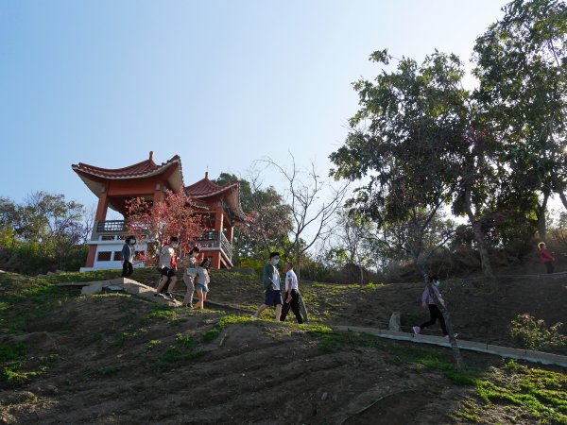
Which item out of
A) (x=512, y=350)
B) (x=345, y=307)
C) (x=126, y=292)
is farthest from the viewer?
(x=345, y=307)

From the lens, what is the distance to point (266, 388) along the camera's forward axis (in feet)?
21.7

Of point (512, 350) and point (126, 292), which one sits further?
point (126, 292)

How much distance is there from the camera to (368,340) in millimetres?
8930

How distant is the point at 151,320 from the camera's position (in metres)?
9.18

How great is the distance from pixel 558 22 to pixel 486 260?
7.63 m

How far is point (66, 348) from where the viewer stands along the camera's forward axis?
817 centimetres

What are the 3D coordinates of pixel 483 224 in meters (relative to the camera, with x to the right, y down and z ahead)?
(7.09, 0.42, 17.61)

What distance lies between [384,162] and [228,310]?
5626 millimetres

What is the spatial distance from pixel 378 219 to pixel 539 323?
8191mm

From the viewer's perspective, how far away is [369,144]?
11773mm

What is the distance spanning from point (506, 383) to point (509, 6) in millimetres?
11917

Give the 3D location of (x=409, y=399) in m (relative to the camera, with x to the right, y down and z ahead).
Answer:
(1.62, 2.40, 6.36)

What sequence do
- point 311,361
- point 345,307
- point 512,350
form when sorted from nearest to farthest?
point 311,361 < point 512,350 < point 345,307

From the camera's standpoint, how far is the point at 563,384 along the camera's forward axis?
786cm

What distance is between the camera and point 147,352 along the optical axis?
25.6 ft

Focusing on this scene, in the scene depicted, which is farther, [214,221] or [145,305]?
[214,221]

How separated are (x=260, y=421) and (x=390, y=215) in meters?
9.06

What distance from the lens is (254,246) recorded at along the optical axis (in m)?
24.7

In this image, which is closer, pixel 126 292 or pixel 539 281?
pixel 126 292

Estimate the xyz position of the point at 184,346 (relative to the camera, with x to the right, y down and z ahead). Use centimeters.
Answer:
(-158, 215, 796)

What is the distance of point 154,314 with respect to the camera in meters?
9.46

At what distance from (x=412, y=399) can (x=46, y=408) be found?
15.0ft
